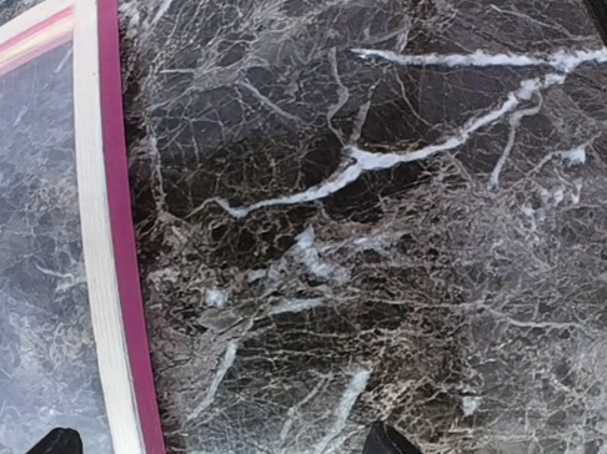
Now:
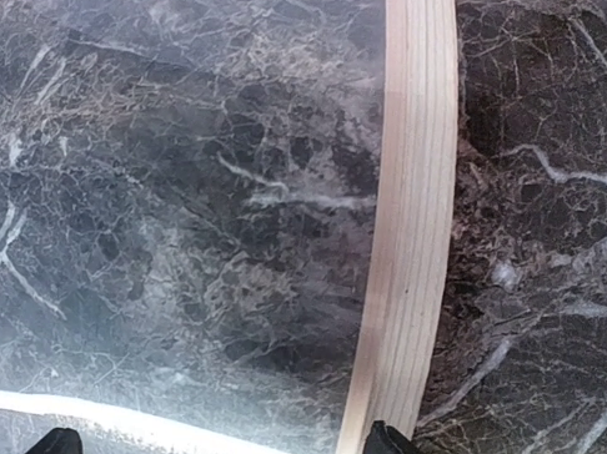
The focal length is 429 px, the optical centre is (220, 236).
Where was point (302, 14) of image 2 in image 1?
[62, 155]
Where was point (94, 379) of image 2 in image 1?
[11, 426]
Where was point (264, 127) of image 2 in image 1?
[54, 240]
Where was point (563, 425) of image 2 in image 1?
[311, 400]
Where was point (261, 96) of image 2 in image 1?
[50, 220]
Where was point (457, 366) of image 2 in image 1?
[202, 369]
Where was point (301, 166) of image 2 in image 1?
[77, 260]
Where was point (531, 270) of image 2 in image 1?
[234, 288]
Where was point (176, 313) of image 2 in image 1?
[39, 370]
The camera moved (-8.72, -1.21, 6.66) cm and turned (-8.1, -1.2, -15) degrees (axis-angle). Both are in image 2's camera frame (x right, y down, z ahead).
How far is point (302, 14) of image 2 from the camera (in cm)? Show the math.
Same point in image 1: (62, 155)
Lens distortion: too large to triangulate
Estimated depth ≈ 13.1 cm
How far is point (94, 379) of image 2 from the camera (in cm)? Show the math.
Same point in image 1: (11, 426)
Lens distortion: too large to triangulate
Estimated depth ≈ 15.9 cm
